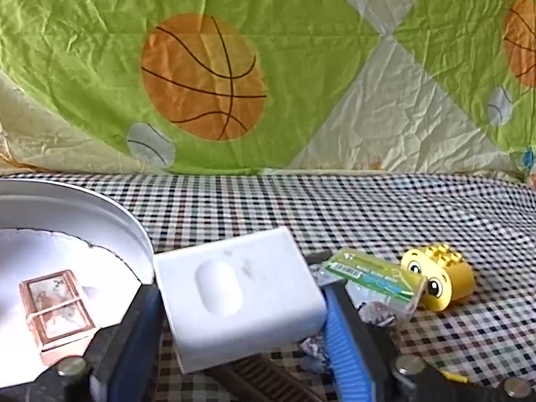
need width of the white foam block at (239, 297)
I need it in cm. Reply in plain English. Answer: It's about 4.5 centimetres across.
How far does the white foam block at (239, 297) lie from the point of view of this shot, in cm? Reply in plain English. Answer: 10.9 centimetres or so.
